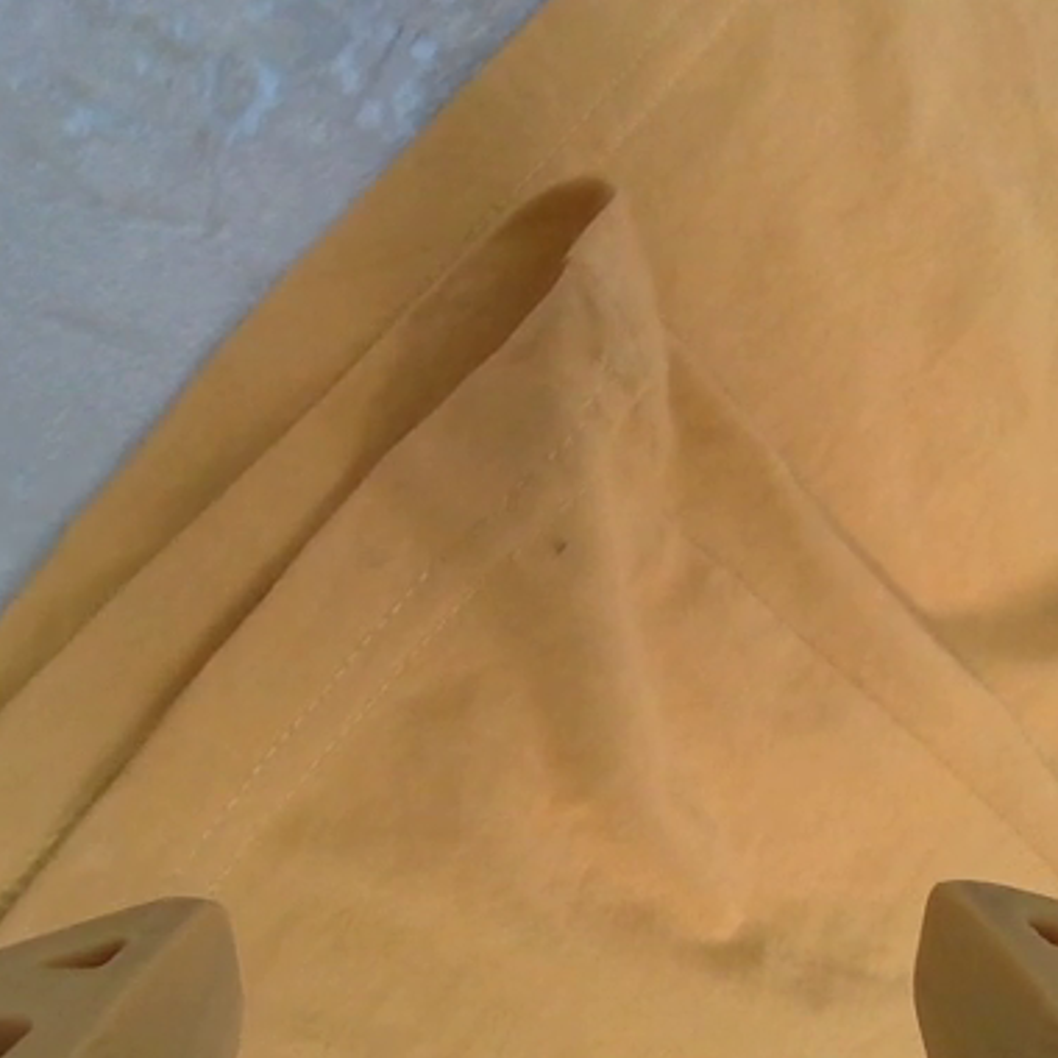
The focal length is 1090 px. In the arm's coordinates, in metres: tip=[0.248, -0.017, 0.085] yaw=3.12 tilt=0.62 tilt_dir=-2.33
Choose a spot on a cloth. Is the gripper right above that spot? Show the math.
Cloth: pixel (853, 449)
Spot straight below the gripper: (361, 773)
Offset right in the picture ≈ 0.086 m
Offset up in the picture ≈ 0.049 m
Picture right, in the arm's axes = (cos(yaw), sin(yaw)) = (cos(3.12), sin(3.12)) = (-1.000, 0.022)
Picture up, in the arm's axes = (-sin(yaw), cos(yaw)) = (-0.022, -1.000)
Move = offset right * picture right + offset up * picture up = 0.086 * (-1.000, 0.022) + 0.049 * (-0.022, -1.000) = (-0.087, -0.047) m
Goal = tip + move = (0.248, -0.017) + (-0.087, -0.047) = (0.161, -0.064) m
Distance to move = sqrt((-0.087)^2 + (-0.047)^2) = 0.099 m
Lined up (within 0.02 m)? 0.099 >= 0.02, so no
